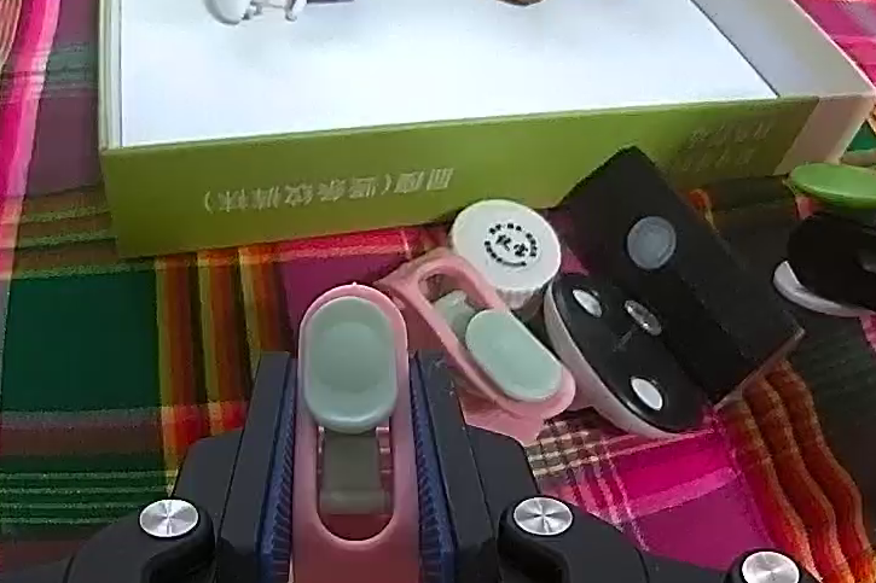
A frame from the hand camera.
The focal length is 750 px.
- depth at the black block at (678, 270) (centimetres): 16.5
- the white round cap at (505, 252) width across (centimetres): 2.6
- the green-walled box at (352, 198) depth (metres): 0.176
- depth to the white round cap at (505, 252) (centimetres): 16.7
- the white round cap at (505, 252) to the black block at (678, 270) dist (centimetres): 4.3
